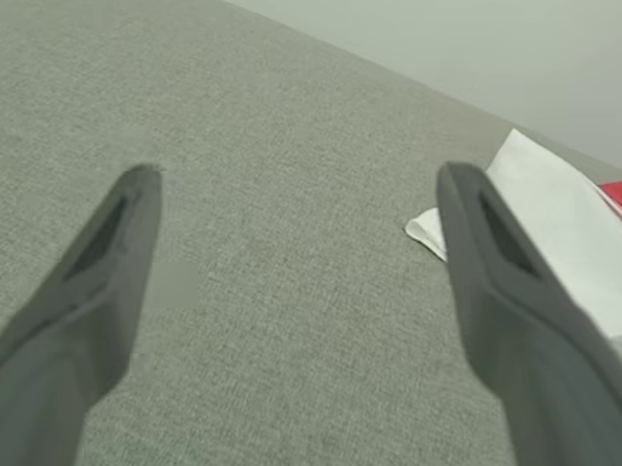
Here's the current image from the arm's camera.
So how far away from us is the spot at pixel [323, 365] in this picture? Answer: 26.6cm
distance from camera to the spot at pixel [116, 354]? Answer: 9.0cm
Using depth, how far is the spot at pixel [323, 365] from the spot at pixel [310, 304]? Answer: 2.7cm
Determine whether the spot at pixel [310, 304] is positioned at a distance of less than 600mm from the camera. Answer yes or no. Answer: Yes
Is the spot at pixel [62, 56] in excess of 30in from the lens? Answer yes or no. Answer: No
